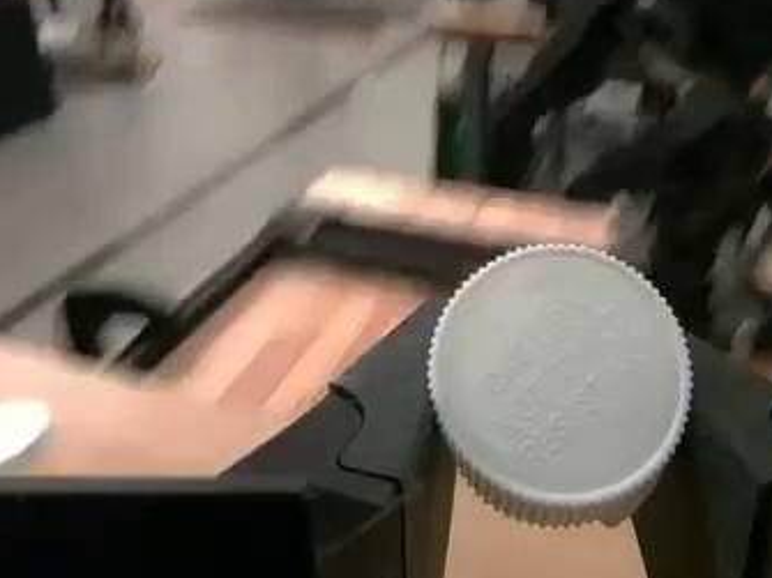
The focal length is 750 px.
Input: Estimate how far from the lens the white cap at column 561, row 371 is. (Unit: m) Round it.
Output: 0.07
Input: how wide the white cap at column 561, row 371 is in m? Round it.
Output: 0.03
